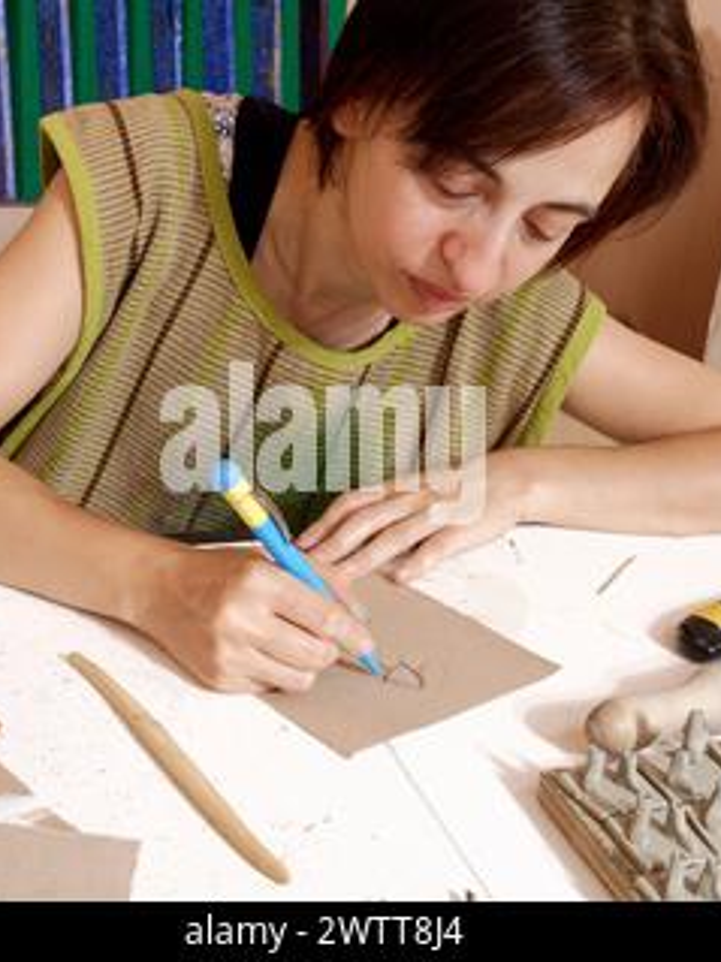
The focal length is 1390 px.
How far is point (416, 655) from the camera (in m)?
0.532
